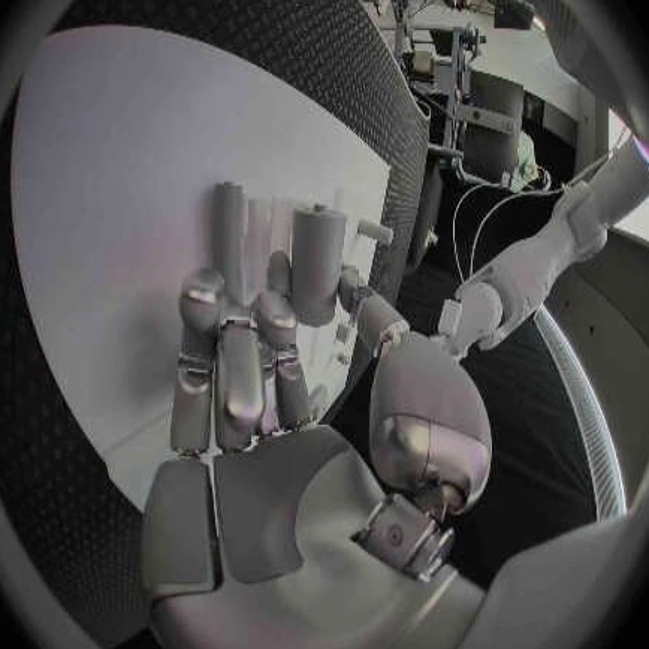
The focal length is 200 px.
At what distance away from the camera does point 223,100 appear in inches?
2.86

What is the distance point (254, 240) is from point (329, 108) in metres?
0.12

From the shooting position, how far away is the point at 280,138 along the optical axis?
0.366 feet

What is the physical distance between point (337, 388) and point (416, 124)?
522 mm

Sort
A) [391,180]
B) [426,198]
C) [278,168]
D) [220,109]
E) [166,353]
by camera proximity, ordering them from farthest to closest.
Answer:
[426,198]
[391,180]
[278,168]
[166,353]
[220,109]

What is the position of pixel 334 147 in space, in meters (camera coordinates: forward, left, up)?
(0.159, -0.010, 0.132)

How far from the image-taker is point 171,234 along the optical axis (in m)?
0.08

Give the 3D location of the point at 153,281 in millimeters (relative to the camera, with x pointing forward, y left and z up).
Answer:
(79, 87, 16)

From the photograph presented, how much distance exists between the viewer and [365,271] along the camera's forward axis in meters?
0.33

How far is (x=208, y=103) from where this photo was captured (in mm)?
67

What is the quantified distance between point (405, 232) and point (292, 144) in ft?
1.68

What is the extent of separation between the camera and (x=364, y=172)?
0.720 ft

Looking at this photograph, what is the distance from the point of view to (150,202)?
0.214 feet

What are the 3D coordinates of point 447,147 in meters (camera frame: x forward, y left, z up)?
(0.826, -0.697, 0.773)

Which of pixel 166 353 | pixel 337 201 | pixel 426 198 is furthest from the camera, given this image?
pixel 426 198

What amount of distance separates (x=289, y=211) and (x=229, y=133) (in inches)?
2.60

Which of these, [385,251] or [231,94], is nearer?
[231,94]

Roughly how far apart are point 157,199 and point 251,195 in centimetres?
5.8

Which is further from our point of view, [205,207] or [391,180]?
[391,180]

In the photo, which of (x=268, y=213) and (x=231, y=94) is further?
(x=268, y=213)

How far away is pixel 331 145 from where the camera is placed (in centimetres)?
15.5

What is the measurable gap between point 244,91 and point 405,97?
35.9cm

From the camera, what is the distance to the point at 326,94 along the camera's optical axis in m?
0.13
